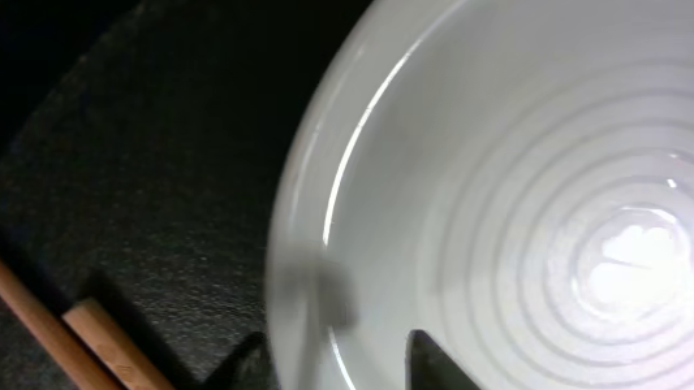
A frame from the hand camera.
How far does pixel (307, 259) sit from pixel (266, 48)?
1. 8.8 cm
2. 5.2 cm
2. 5.2 cm
camera to pixel (658, 31) distance pls
1. 18.6 cm
2. 10.5 cm
3. 6.0 cm
4. 32.8 cm
2. 10.5 cm
So how far is pixel (143, 303) from pixel (658, 31)?
1. 14.7 cm
2. 22.2 cm
1. 14.7 cm
Compute the depth of pixel (143, 303) in camera coordinates.
1. 15.6 cm
2. 10.8 cm
2. 10.8 cm
Estimate the camera's range to pixel (307, 259).
1. 6.2 cm
2. 10.9 cm
2. 10.9 cm
What is the distance between the camera and pixel (266, 48)?
1. 9.8 cm
2. 17.2 cm
3. 30.3 cm
1. 9.8 cm
i need the depth for pixel (129, 213)
1. 15.8 cm
2. 6.7 cm
3. 10.3 cm
4. 4.4 cm
3. 10.3 cm
